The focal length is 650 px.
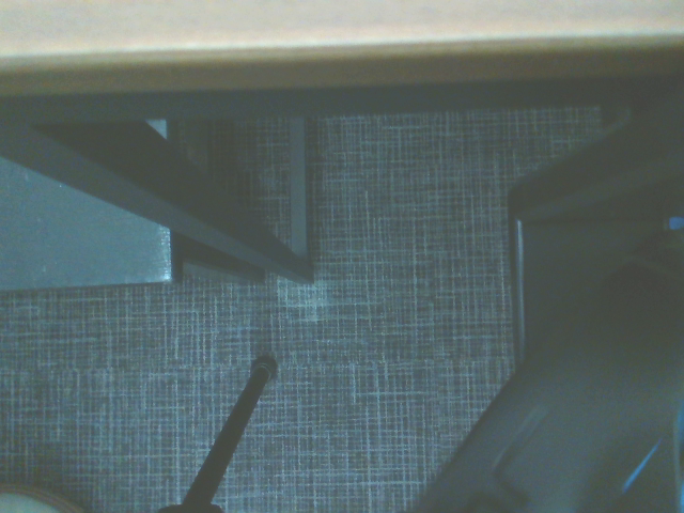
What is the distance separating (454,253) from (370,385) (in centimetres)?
19.7

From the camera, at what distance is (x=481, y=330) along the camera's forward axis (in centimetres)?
81.3

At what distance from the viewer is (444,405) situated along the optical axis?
0.809m

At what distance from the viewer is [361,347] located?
817 millimetres

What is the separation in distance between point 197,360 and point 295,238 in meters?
0.208

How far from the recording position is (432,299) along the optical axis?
32.17 inches

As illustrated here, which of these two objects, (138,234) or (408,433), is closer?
(138,234)

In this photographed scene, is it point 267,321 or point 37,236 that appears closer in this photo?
point 37,236

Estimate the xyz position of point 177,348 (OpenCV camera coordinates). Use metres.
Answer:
(-0.209, 0.124, 0.823)

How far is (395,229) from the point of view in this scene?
824 millimetres

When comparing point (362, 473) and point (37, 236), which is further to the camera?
point (362, 473)

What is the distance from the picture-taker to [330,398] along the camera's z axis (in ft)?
2.675

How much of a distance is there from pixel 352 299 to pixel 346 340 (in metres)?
0.052

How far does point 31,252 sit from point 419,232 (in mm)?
540

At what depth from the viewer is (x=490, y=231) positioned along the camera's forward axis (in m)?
0.820

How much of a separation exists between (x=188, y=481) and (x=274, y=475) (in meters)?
0.106

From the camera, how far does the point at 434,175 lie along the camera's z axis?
827mm

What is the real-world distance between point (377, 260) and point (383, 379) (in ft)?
0.494

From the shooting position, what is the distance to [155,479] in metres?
0.814

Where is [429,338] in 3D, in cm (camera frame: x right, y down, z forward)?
(10.8, 11.0, 81.4)

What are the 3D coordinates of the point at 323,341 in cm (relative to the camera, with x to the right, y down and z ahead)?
(-2.6, 11.5, 81.9)
